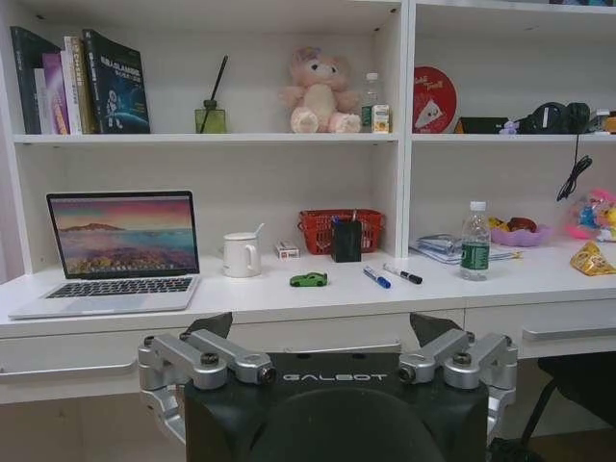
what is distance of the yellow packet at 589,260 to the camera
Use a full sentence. From the lens, the yellow packet at 589,260 is about 893 millimetres away.
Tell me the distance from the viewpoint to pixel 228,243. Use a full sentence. In this image, the depth of pixel 228,243 is roughly 894 millimetres.
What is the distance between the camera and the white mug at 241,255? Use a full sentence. From the viewpoint of this photo, the white mug at 241,255 is 890 millimetres away.
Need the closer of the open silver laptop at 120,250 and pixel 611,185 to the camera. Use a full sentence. For the open silver laptop at 120,250 versus pixel 611,185, closer to the camera is the open silver laptop at 120,250.
